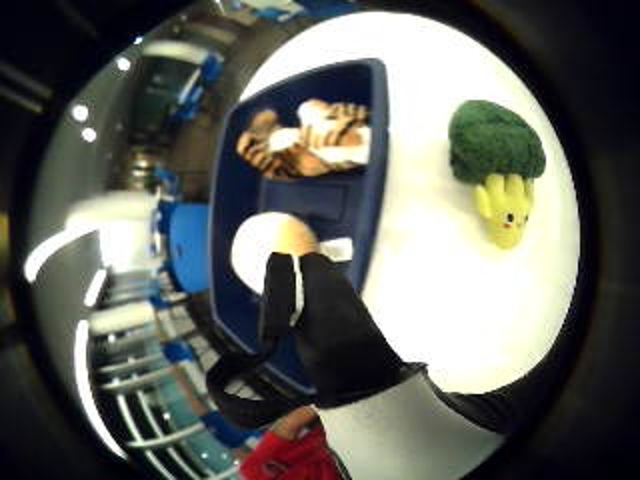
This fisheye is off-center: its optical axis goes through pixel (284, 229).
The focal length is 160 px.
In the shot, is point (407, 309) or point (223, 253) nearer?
point (407, 309)

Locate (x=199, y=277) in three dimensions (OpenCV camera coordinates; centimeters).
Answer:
(-41.3, 22.7, 67.2)

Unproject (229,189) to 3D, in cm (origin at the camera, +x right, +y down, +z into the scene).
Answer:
(-9.6, -7.2, 25.6)

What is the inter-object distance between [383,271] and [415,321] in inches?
3.73

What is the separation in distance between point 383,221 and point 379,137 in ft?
0.421

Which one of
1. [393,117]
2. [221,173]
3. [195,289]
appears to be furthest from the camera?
[195,289]

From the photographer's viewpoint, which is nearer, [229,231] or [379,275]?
[379,275]

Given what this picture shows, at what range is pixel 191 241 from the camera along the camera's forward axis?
2.312 ft

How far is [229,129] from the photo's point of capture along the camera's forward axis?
0.227 meters

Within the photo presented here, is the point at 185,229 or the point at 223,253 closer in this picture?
the point at 223,253

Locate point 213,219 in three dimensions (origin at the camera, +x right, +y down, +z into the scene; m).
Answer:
(-0.122, -0.019, 0.250)

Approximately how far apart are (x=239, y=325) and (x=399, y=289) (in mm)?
276

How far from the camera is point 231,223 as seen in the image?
0.885 ft

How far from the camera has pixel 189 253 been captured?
2.313ft

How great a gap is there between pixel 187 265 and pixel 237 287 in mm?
579

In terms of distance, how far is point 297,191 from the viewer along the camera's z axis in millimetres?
252

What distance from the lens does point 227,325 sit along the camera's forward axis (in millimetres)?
258

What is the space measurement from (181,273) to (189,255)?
122 millimetres

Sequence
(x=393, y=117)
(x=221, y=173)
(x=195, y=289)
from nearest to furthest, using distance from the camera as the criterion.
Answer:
(x=393, y=117) → (x=221, y=173) → (x=195, y=289)

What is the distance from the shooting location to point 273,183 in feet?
0.924

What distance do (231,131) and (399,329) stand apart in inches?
16.44

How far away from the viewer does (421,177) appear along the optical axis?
15.2 centimetres

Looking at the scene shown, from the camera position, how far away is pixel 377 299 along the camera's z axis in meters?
0.193
